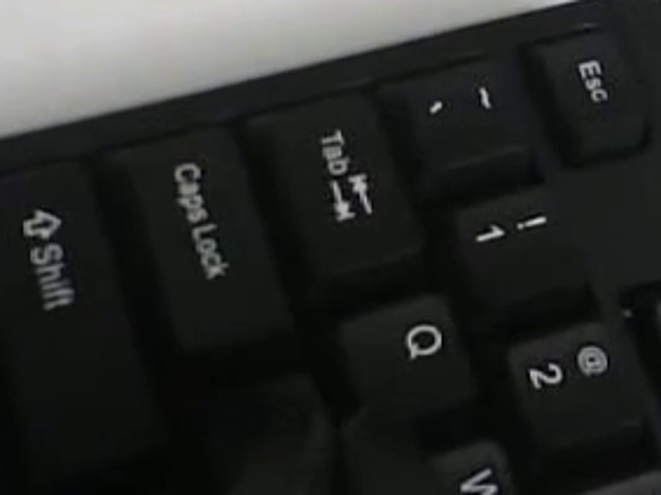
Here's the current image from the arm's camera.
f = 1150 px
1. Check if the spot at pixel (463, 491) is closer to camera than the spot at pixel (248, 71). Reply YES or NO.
YES
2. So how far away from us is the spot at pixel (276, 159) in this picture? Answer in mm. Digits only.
146
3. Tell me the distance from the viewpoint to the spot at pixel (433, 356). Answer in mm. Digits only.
140
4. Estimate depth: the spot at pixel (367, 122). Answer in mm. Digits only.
150
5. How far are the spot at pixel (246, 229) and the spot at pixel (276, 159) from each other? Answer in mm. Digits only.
10
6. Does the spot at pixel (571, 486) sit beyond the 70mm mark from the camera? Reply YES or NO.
YES
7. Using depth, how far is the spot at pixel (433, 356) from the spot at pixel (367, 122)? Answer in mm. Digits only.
32
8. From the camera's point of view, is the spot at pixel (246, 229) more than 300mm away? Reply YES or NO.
NO
